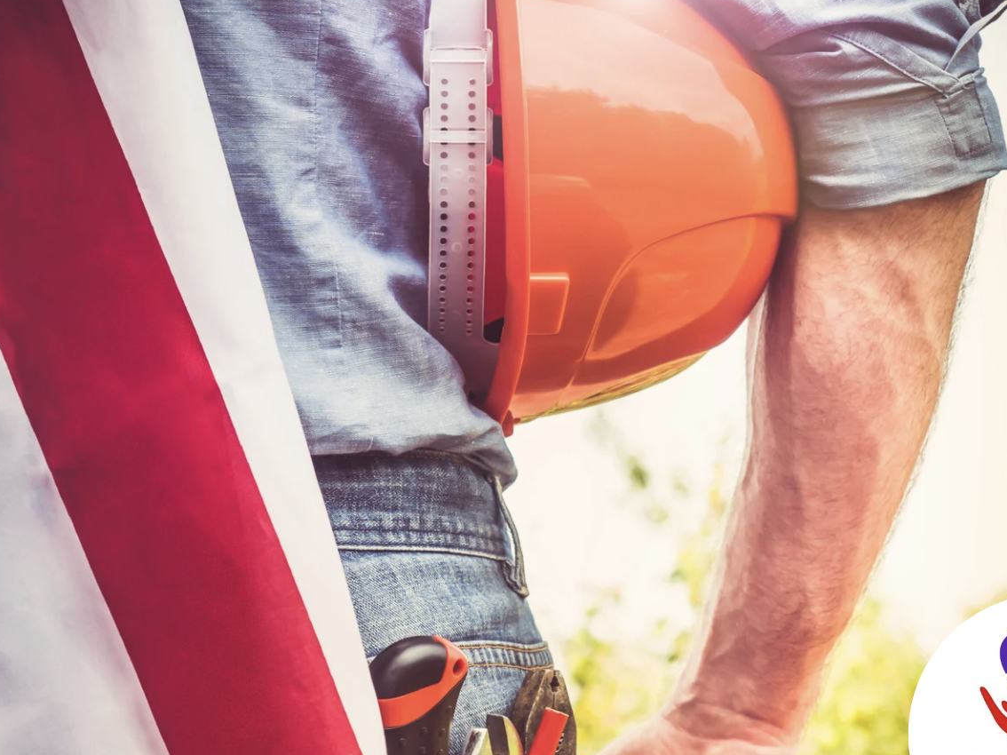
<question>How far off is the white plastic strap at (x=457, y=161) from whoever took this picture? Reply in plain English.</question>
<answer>The depth is 622 millimeters.</answer>
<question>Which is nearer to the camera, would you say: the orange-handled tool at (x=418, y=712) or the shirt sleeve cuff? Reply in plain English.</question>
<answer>That would be the orange-handled tool.</answer>
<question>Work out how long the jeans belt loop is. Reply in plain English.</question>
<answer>66 millimeters or so.</answer>
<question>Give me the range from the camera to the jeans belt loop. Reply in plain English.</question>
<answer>It's roughly 686 millimeters from the lens.</answer>
